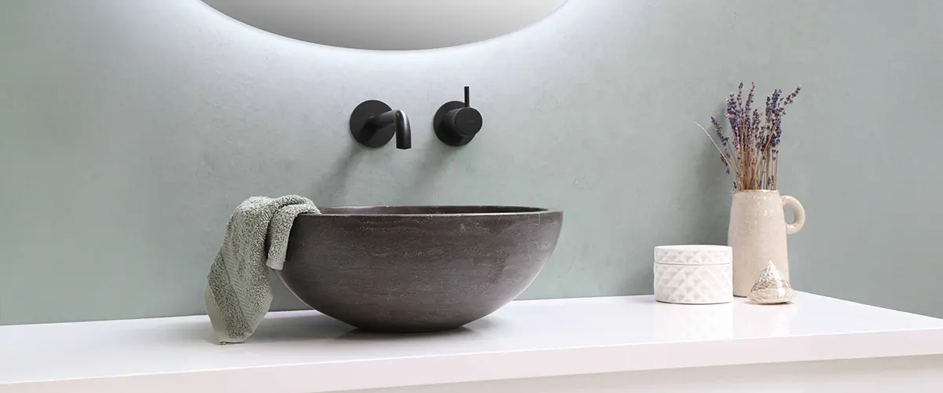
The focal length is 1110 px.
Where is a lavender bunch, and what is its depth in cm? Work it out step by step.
Position in the image: (751, 138)
Edges: (744, 189), (755, 86)
Size in pixels = sqrt((755 - 744)^2 + (189 - 86)^2) = 104 px
True size ≈ 17.5 cm
Depth = focal length * true size / size in pixels = 1110 * 17.5 / 104 = 186.8 cm
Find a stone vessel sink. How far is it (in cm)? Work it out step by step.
Position in the image: (416, 263)
Edges: (278, 274), (552, 249)
Size in pixels = sqrt((552 - 278)^2 + (274 - 249)^2) = 275 px
True size ≈ 36.3 cm
Depth = focal length * true size / size in pixels = 1110 * 36.3 / 275 = 146.5 cm
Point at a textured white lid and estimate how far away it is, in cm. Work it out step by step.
Position in the image: (694, 255)
Edges: (654, 255), (732, 255)
Size in pixels = 732 - 654 = 78 px
True size ≈ 12.5 cm
Depth = focal length * true size / size in pixels = 1110 * 12.5 / 78 = 177.9 cm
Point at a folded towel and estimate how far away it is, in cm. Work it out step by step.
Position in the image: (249, 263)
Edges: (218, 340), (279, 197)
Size in pixels = sqrt((279 - 218)^2 + (340 - 197)^2) = 155 px
True size ≈ 20.8 cm
Depth = focal length * true size / size in pixels = 1110 * 20.8 / 155 = 149.0 cm
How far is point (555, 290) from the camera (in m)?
1.874
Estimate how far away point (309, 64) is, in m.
1.770
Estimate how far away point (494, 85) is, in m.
1.841
